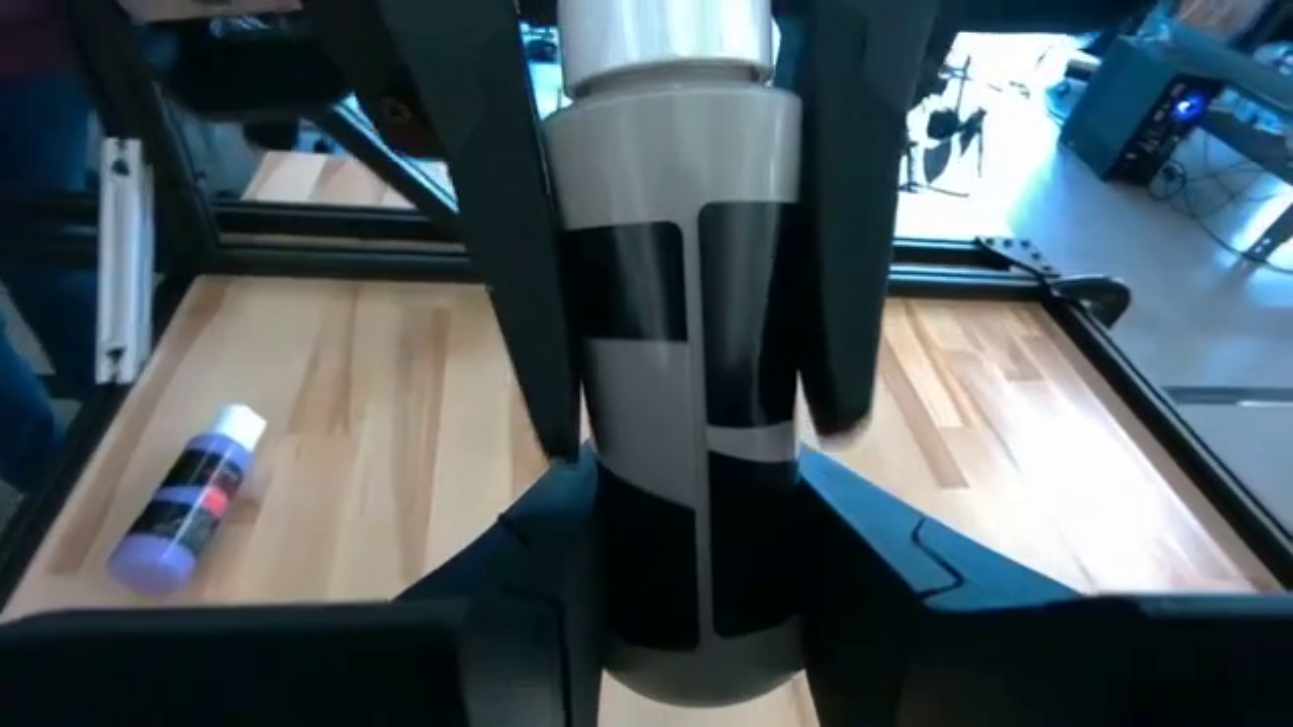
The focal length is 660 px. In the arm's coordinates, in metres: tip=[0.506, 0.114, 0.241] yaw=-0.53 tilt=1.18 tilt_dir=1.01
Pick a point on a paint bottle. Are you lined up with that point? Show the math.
Paint bottle: pixel (677, 364)
Spot straight below the gripper: (707, 470)
Offset right in the picture: about -0.009 m
Offset up in the picture: about -0.011 m, after correcting for the viewing angle (in raw pixels, the point is above the landing spot)
Picture right, in the arm's axes = (cos(yaw), sin(yaw)) = (cos(-0.53), sin(-0.53)) = (0.863, -0.506)
Picture up, in the arm's axes = (-sin(yaw), cos(yaw)) = (0.506, 0.863)
Move = offset right * picture right + offset up * picture up = -0.009 * (0.863, -0.506) + (-0.011) * (0.506, 0.863) = (-0.013, -0.005) m
New position = tip + move = (0.506, 0.114) + (-0.013, -0.005) = (0.493, 0.109) m
Distance to move = sqrt((-0.013)^2 + (-0.005)^2) = 0.014 m
Lined up (within 0.02 m)? 0.014 < 0.02, so yes
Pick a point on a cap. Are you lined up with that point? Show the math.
Cap: pixel (667, 37)
Spot straight below the gripper: (707, 470)
Offset right in the picture: about -0.012 m
Offset up in the picture: about 0.009 m
Picture right, in the arm's axes = (cos(yaw), sin(yaw)) = (cos(-0.53), sin(-0.53)) = (0.863, -0.506)
Picture up, in the arm's axes = (-sin(yaw), cos(yaw)) = (0.506, 0.863)
Move = offset right * picture right + offset up * picture up = -0.012 * (0.863, -0.506) + 0.009 * (0.506, 0.863) = (-0.006, 0.014) m
New position = tip + move = (0.506, 0.114) + (-0.006, 0.014) = (0.500, 0.128) m
Distance to move = sqrt((-0.006)^2 + 0.014^2) = 0.015 m
Lined up (within 0.02 m)? 0.015 < 0.02, so yes
